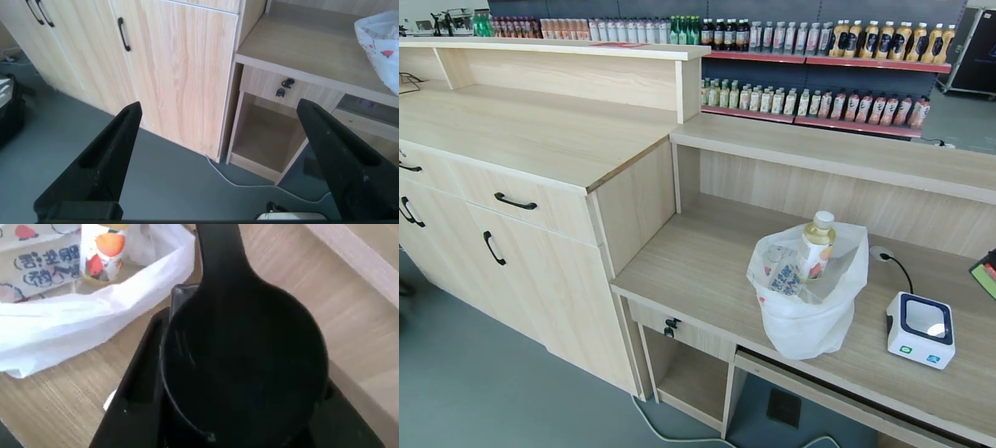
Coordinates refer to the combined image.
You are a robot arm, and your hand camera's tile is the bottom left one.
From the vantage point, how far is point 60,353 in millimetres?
348

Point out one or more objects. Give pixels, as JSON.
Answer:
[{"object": "bag", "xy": [20, 314]}]

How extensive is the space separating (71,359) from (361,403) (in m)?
0.48

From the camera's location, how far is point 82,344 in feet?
1.19

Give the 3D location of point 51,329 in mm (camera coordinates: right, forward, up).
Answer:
(-176, 320, 8)

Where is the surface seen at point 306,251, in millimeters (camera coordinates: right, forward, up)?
(153, 398, 122)

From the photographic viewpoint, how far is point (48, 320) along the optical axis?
0.31 m

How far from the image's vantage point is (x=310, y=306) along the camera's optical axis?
439 mm

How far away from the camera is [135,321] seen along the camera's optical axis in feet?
1.37

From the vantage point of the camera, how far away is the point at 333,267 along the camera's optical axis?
0.39 m

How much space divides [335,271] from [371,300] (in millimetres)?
65

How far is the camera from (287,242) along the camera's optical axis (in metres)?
0.40

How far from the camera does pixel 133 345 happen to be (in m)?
0.40
